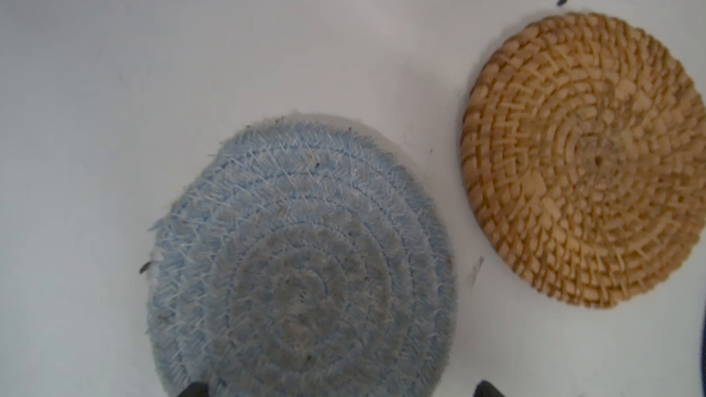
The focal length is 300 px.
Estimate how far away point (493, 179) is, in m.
0.108
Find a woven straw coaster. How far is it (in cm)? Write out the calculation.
Position in the image: (588, 162)
Endpoints: (509, 39), (668, 275)
Size in pixels = sqrt((668 - 509)^2 + (275 - 39)^2) = 285 px
Physical size: about 10.3 cm
Distance = focal length * physical size / size in pixels = 300 * 10.3 / 285 = 10.8 cm
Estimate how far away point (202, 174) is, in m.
0.098
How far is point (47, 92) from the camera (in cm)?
9.4
